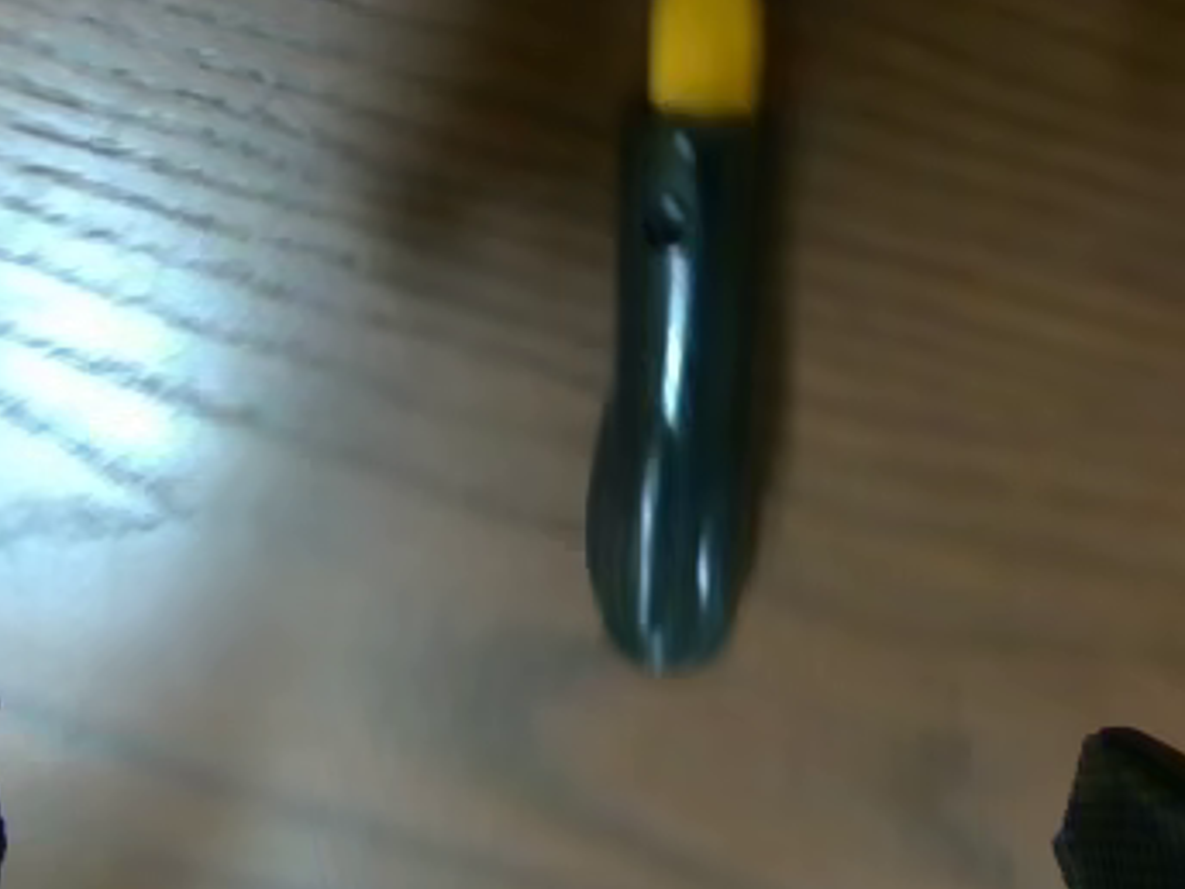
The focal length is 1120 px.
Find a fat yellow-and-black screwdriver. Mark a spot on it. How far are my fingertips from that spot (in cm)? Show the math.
Where the fingertips would meet: at (518, 823), depth ≈ 9.5 cm
Fat yellow-and-black screwdriver: at (673, 508), depth ≈ 14.0 cm
Forward = object depth − fingertip depth = 14.0 − 9.5 = 4.5 cm
Right of the fingertips ≈ 1.9 cm
Down from the fingertips ≈ -2.3 cm
Straight-line distance = √(forward² + right² + down²) = √(4.5² + 1.9² + (-2.3)²) = 5.4 cm
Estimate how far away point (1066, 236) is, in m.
0.144
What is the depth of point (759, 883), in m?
0.199
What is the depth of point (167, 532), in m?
0.164
